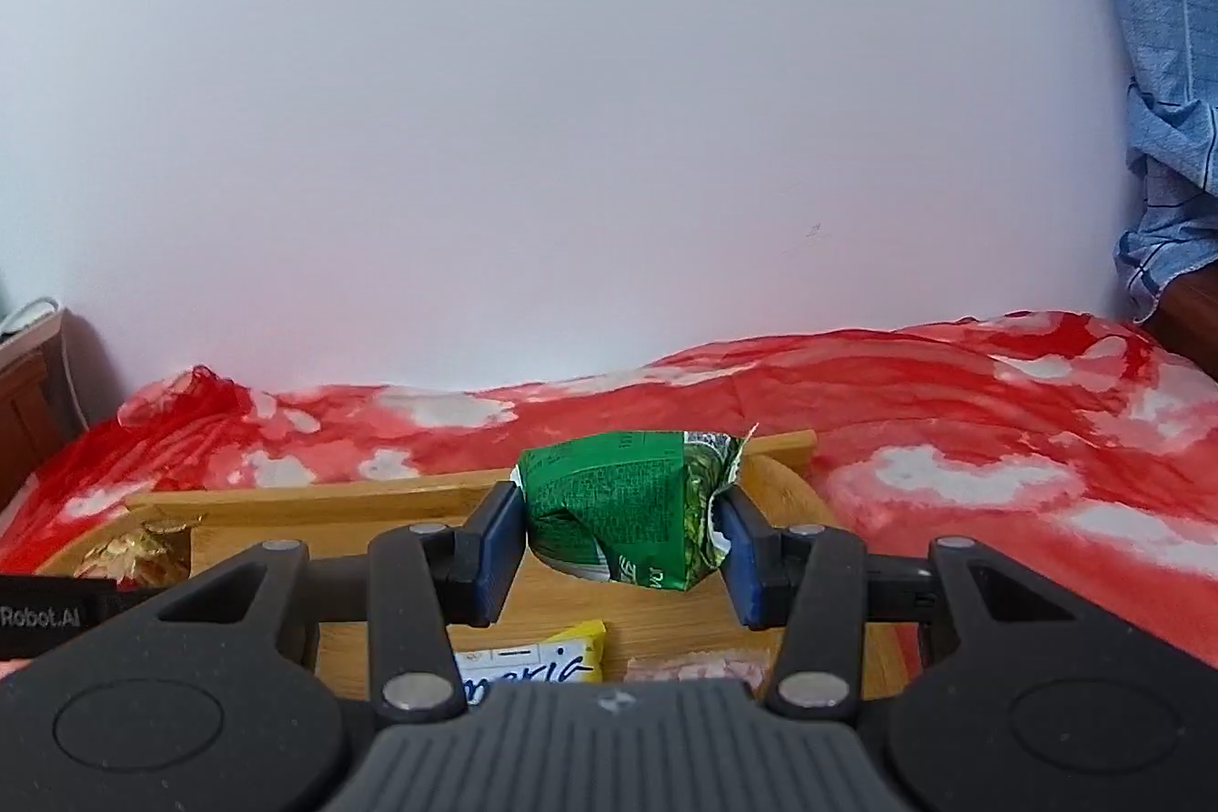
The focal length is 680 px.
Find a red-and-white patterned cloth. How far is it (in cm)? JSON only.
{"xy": [1053, 436], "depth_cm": 29.3}
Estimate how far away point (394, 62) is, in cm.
43.4
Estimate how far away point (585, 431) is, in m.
0.40
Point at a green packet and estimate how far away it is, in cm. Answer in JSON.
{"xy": [619, 506], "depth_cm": 13.3}
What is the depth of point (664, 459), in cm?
13.8
